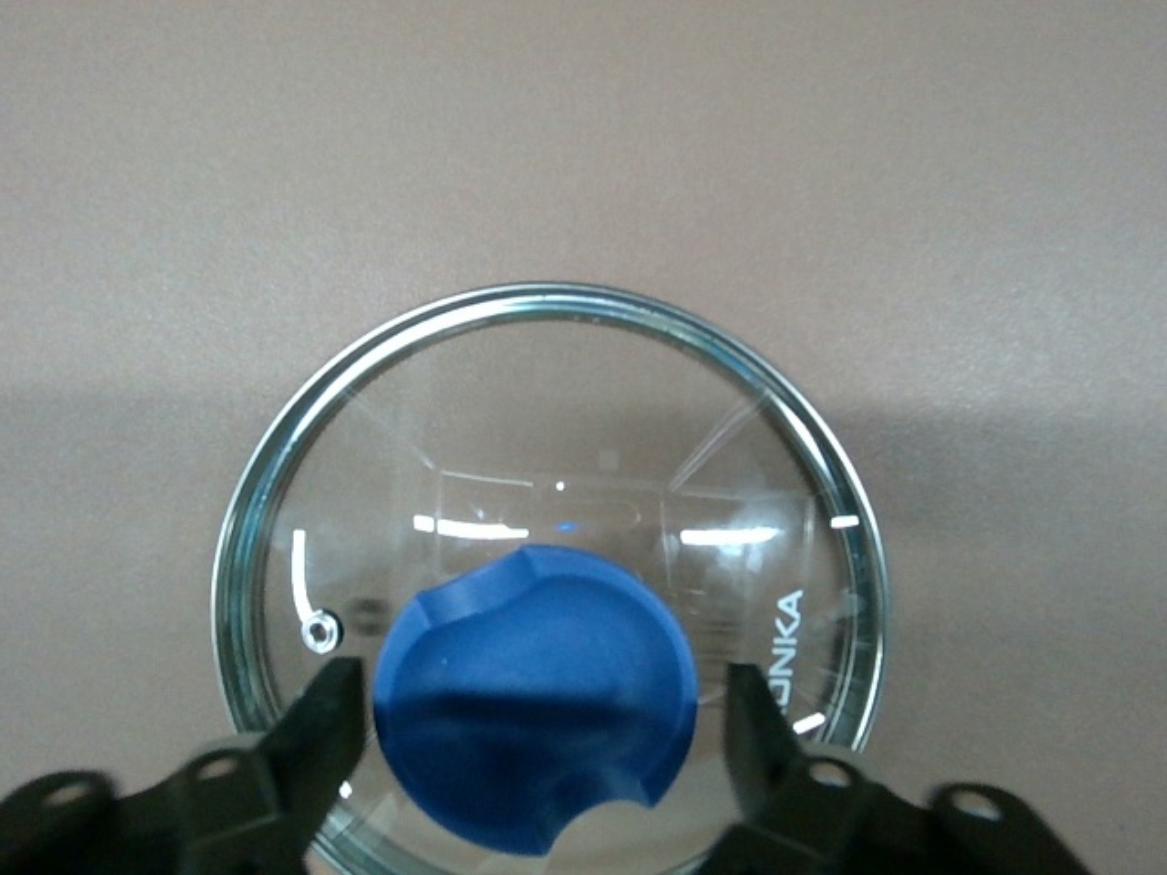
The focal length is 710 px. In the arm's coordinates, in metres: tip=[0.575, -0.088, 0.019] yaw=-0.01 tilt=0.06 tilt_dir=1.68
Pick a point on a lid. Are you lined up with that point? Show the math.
Lid: pixel (580, 418)
Spot straight below the gripper: (544, 712)
Gap right in the picture ≈ 0.009 m
Gap up in the picture ≈ 0.069 m
Picture right, in the arm's axes = (cos(yaw), sin(yaw)) = (cos(-0.01), sin(-0.01)) = (1.000, -0.010)
Picture up, in the arm's axes = (-sin(yaw), cos(yaw)) = (0.010, 1.000)
Move = gap right * picture right + gap up * picture up = 0.009 * (1.000, -0.010) + 0.069 * (0.010, 1.000) = (0.010, 0.069) m
New position = tip + move = (0.575, -0.088) + (0.010, 0.069) = (0.585, -0.019) m
Length of the move = sqrt(0.010^2 + 0.069^2) = 0.070 m
Lined up (within 0.02 m)? 0.070 >= 0.02, so no
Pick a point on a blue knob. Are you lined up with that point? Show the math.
Blue knob: pixel (537, 679)
Spot straight below the gripper: (544, 712)
Gap right in the picture ≈ 0.002 m
Gap up in the picture ≈ 0.020 m
Picture right, in the arm's axes = (cos(yaw), sin(yaw)) = (cos(-0.01), sin(-0.01)) = (1.000, -0.010)
Picture up, in the arm's axes = (-sin(yaw), cos(yaw)) = (0.010, 1.000)
Move = gap right * picture right + gap up * picture up = 0.002 * (1.000, -0.010) + 0.020 * (0.010, 1.000) = (0.002, 0.020) m
New position = tip + move = (0.575, -0.088) + (0.002, 0.020) = (0.577, -0.068) m
Length of the move = sqrt(0.002^2 + 0.020^2) = 0.02010 m
Lined up (within 0.02 m)? 0.02010 >= 0.02, so no
